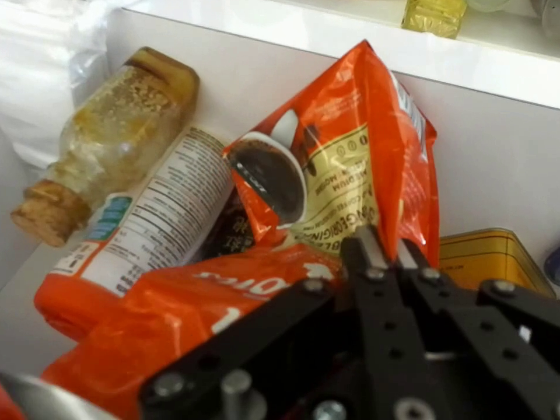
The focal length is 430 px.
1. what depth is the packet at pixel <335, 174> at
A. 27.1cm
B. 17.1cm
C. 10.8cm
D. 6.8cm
B. 17.1cm
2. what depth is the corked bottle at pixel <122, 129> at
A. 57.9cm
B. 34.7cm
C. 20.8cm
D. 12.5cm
C. 20.8cm
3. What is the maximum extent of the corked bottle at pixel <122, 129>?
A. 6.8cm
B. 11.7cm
B. 11.7cm
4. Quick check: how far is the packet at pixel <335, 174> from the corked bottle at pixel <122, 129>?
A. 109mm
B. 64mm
A. 109mm
